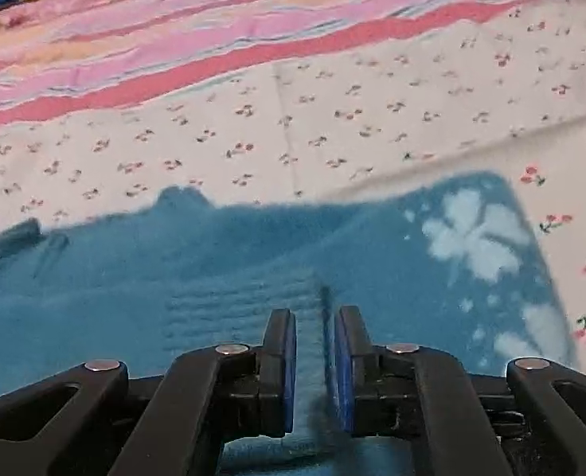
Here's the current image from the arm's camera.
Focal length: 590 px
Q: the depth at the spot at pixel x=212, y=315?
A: 9.2 inches.
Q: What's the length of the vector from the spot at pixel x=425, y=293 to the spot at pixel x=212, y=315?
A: 3.3 inches.
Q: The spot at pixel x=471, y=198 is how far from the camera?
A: 9.4 inches.
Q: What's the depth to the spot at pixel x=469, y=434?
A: 2.8 inches.
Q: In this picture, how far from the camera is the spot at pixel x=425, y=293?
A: 8.2 inches.
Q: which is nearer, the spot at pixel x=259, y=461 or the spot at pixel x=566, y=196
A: The spot at pixel x=259, y=461.
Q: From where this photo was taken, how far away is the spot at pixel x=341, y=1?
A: 22.8 inches.
